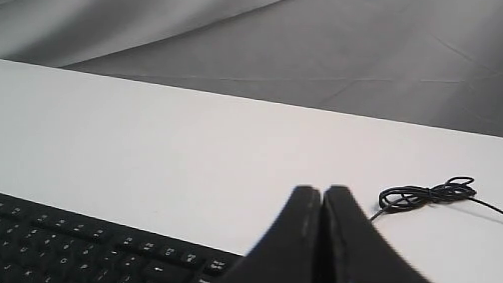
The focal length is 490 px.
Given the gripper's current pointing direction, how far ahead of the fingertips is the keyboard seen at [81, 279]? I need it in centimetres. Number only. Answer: 20.0
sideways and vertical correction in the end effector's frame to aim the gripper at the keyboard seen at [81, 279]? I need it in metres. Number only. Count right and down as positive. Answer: -0.171, 0.171
